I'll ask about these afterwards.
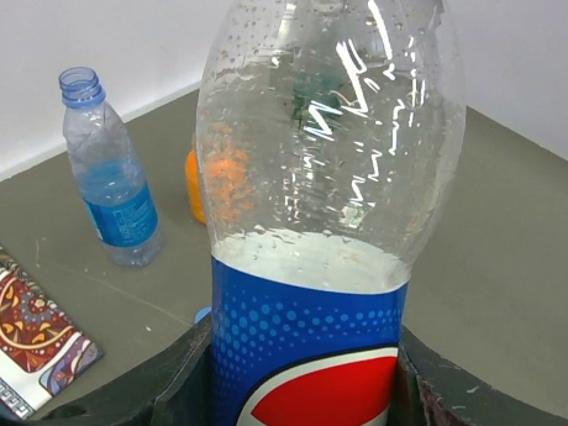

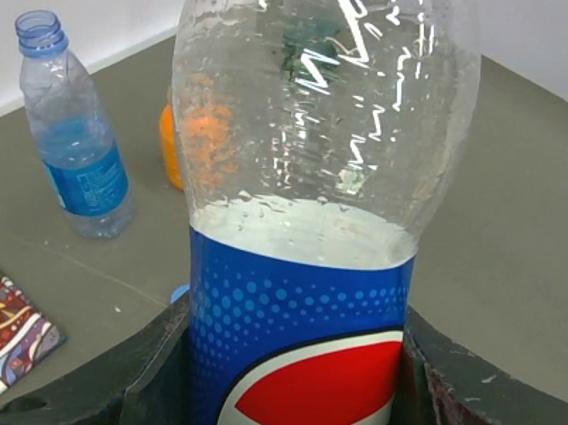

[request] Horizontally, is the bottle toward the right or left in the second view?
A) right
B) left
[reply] B
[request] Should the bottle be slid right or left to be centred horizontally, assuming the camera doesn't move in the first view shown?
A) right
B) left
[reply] A
